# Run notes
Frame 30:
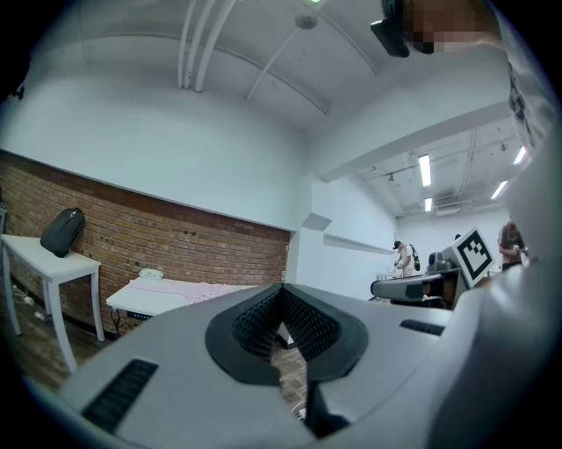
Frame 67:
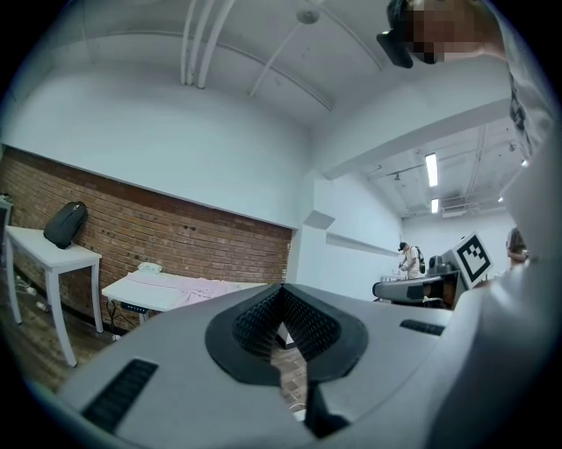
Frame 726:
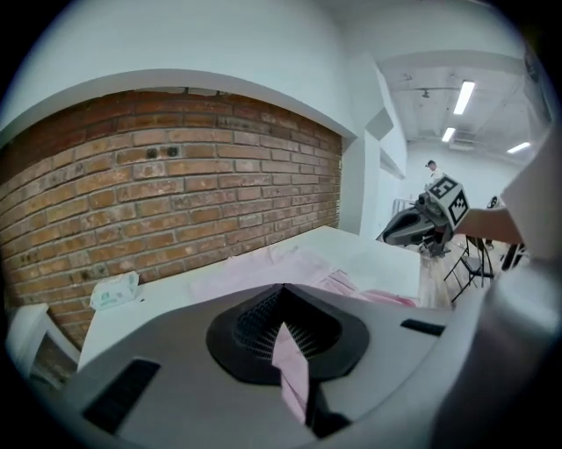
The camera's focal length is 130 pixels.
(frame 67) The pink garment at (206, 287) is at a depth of 44 cm.
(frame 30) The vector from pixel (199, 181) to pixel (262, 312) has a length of 65 cm.
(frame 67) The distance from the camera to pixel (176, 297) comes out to 31 cm.
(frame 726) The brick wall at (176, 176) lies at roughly 36 cm from the camera.
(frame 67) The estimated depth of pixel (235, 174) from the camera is 58 cm.
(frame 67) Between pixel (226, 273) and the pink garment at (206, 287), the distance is 11 cm.
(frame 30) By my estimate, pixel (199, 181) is 56 cm from the camera.
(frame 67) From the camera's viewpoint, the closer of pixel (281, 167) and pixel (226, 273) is pixel (226, 273).
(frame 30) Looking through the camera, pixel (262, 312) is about 8 cm away.
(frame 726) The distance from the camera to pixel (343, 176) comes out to 95 cm.
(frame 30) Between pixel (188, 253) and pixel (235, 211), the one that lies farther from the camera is pixel (235, 211).
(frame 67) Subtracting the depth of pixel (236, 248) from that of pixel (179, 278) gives -17 cm.
